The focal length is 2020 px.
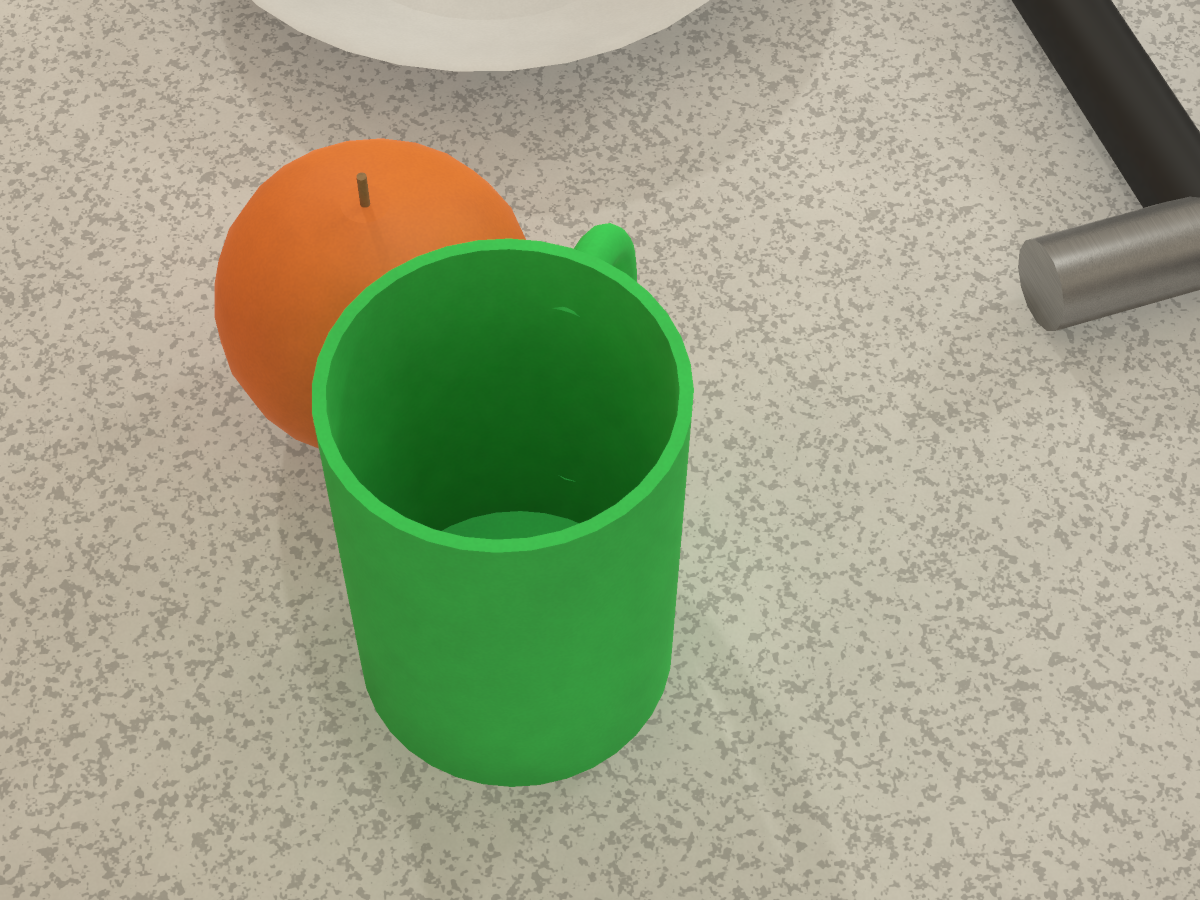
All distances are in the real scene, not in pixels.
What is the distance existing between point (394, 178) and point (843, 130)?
0.17m

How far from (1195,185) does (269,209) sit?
0.854 ft

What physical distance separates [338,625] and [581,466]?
7.6 cm

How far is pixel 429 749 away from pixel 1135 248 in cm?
23.8

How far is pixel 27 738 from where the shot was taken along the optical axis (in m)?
0.50

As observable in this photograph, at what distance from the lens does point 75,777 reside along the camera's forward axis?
1.630 feet

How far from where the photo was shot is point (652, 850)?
1.600 ft

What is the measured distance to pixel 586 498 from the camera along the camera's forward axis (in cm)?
52.1

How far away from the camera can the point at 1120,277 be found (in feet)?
1.83

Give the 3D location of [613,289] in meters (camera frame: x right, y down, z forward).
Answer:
(0.003, -0.035, 0.442)

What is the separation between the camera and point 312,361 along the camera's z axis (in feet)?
1.62

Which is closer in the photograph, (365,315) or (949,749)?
(365,315)

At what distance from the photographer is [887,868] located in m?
0.49

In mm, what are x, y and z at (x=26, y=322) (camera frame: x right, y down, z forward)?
(-162, -36, 573)

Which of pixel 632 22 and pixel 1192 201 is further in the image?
pixel 632 22

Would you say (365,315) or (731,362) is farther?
(731,362)

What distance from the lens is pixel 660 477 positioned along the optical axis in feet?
1.35
